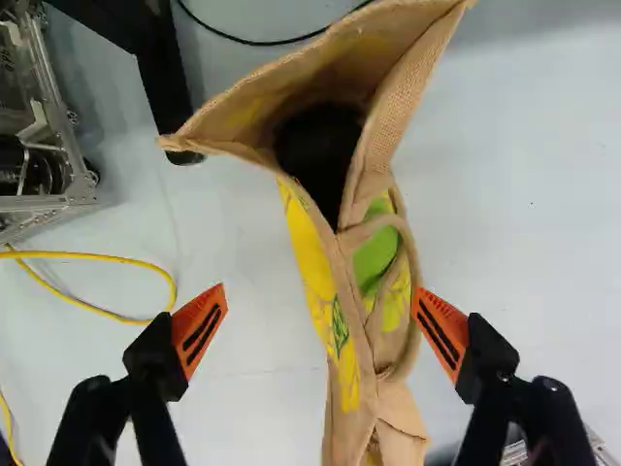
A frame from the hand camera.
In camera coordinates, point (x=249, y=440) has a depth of 23 inches.
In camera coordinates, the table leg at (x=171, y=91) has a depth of 16 inches.
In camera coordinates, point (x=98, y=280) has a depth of 21 inches.
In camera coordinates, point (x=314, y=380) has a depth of 21 inches.
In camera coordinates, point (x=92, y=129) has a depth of 19 inches.
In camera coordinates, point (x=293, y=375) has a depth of 21 inches.
